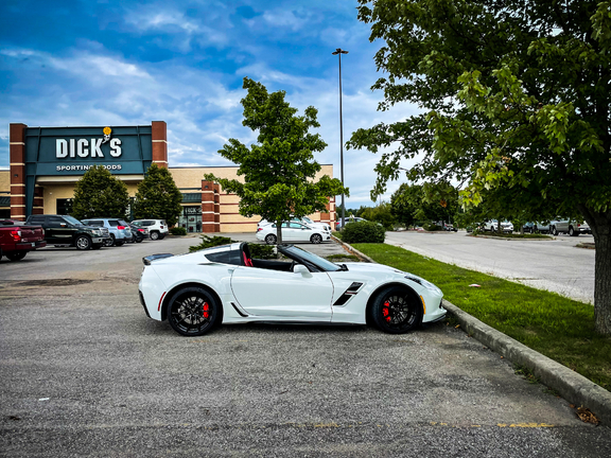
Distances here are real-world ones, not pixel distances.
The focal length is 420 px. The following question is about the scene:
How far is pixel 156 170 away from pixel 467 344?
42.4 meters

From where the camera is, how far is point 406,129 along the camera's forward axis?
569cm

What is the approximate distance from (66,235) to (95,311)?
705 inches

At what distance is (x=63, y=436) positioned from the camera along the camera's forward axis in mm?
2968

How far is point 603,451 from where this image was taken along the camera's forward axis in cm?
273

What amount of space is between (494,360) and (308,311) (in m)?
2.28

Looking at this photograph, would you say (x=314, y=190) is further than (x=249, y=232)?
No

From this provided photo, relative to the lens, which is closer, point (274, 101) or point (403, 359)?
point (403, 359)

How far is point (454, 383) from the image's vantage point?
3922mm

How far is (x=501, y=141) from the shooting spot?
4.13 metres

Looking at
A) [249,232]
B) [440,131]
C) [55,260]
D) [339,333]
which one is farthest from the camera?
[249,232]

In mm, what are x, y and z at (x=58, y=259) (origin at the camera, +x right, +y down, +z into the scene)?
(-10225, 1254, 17535)

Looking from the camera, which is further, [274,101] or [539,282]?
[274,101]

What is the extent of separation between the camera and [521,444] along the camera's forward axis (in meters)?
2.81

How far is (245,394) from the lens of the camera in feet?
12.0

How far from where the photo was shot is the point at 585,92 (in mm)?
4288

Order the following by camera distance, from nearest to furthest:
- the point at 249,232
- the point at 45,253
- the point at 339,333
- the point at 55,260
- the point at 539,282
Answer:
the point at 339,333 → the point at 539,282 → the point at 55,260 → the point at 45,253 → the point at 249,232

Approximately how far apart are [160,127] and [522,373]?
49070mm

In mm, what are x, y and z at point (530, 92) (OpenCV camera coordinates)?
(2604, -1574, 4796)

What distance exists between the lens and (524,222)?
545cm

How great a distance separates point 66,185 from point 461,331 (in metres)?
53.9

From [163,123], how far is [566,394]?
163ft

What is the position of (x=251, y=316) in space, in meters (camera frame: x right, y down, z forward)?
(-0.71, 1.17, 5.59)
